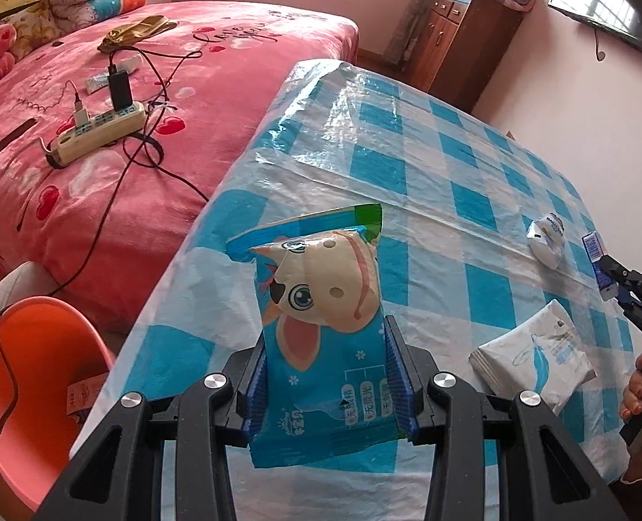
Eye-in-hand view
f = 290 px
The distance between the camera and the point at (494,59) comes out to 1136 millimetres.
The distance between the lens and the point at (93,357) is 249 millimetres.
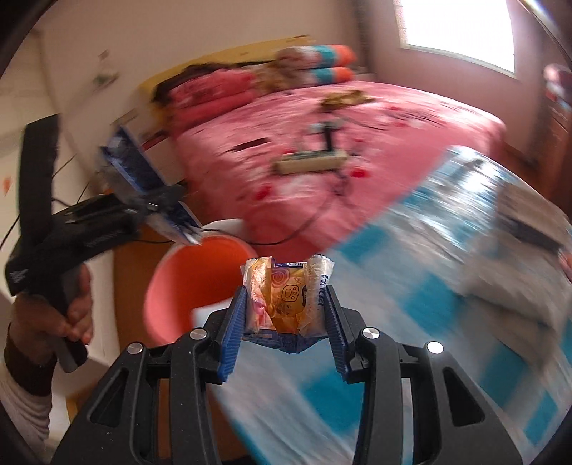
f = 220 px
The distance between the camera and the point at (150,251) comes out to 1233 millimetres.
The distance between the lens and the point at (310,140) is 719 millimetres.
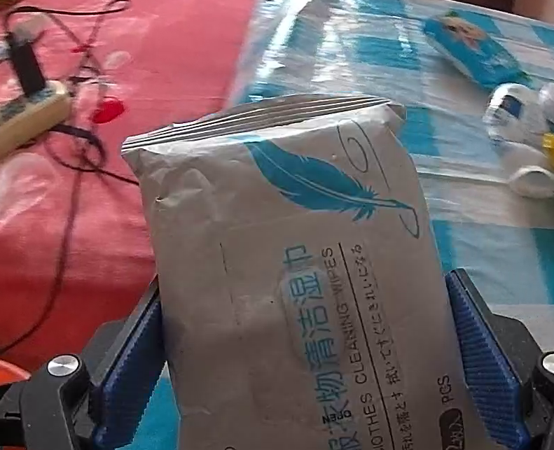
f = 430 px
The distance between the camera and the point at (379,259) comes out to 103 millimetres.
The distance between the lens and the point at (356,369) is 96 millimetres.
